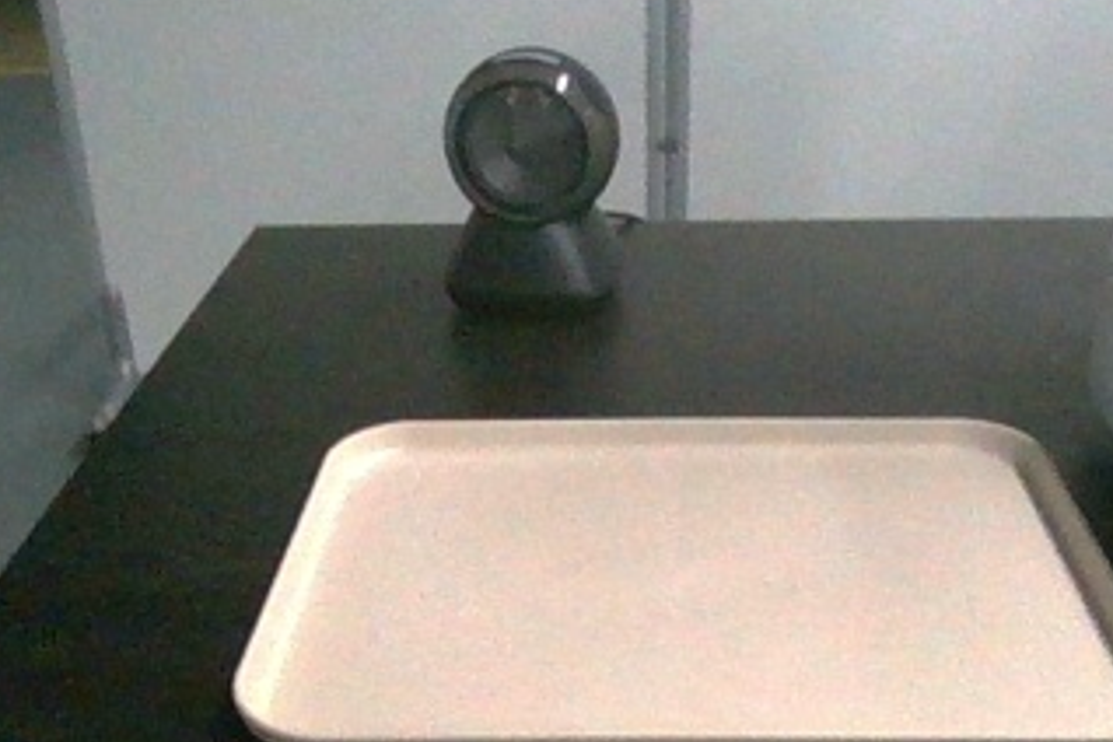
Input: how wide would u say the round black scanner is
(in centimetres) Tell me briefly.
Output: Somewhere near 8.0 cm.
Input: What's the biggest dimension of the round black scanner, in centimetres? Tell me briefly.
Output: Somewhere around 13.3 cm.
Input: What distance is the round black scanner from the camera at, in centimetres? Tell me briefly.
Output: Roughly 74.3 cm.
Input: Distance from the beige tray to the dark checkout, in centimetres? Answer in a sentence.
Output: I get 20.3 cm.
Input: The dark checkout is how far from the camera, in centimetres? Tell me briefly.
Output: Somewhere near 48.4 cm.
